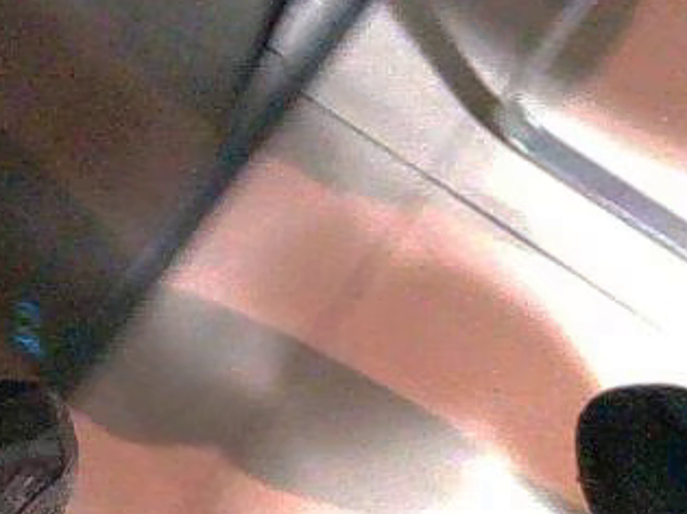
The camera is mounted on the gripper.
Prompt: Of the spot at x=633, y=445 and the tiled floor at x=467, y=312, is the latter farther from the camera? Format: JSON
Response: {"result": true}

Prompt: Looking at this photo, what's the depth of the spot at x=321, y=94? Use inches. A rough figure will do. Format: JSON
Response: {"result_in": 30}

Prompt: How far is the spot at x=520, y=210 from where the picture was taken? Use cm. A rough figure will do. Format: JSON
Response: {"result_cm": 75}

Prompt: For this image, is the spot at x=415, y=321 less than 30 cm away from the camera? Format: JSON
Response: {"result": false}

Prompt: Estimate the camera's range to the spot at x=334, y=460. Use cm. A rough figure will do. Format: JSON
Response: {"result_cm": 69}

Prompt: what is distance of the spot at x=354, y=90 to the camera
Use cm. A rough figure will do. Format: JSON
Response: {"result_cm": 76}

